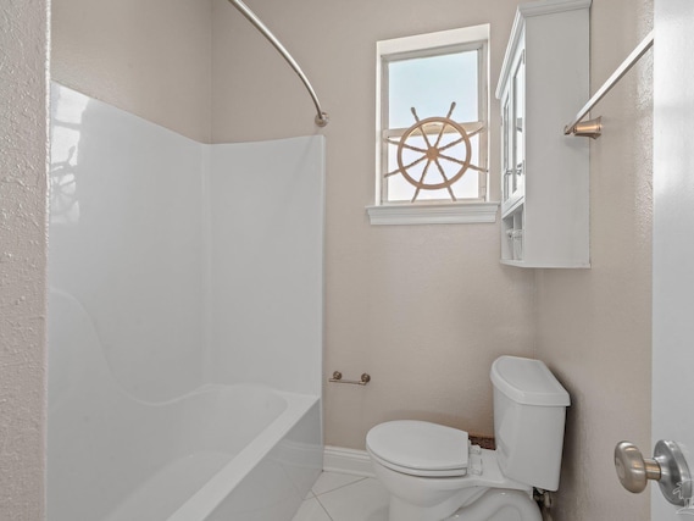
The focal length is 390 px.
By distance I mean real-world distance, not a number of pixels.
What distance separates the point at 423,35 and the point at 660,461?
81.9 inches

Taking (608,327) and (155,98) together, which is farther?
(155,98)

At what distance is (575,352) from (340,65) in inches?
69.8

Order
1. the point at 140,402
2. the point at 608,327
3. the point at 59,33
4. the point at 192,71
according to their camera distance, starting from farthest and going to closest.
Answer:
the point at 192,71 → the point at 140,402 → the point at 59,33 → the point at 608,327

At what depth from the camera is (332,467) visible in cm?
210

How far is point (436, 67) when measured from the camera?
2.13 meters

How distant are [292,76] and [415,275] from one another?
4.28ft

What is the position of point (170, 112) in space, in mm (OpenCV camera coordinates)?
(-925, -773, 2056)

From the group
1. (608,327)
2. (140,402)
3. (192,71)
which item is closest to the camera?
(608,327)

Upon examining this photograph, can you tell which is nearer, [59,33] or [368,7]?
[59,33]

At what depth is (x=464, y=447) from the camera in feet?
5.09

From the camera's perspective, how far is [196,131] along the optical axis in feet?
7.41

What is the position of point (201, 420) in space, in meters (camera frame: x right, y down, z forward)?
(-0.79, 0.87, 2.13)

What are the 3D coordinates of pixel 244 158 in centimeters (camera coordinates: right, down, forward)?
(-58, -58, 224)

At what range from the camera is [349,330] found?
6.88 ft

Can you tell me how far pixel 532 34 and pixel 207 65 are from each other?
1.84m

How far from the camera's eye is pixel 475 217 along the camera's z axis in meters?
1.92

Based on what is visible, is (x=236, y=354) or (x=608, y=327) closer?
(x=608, y=327)

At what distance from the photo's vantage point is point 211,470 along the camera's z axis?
76.3 inches

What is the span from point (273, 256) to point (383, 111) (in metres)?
1.01

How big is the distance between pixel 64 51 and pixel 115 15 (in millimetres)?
373

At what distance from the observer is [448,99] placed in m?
2.09

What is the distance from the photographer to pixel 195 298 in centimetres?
220
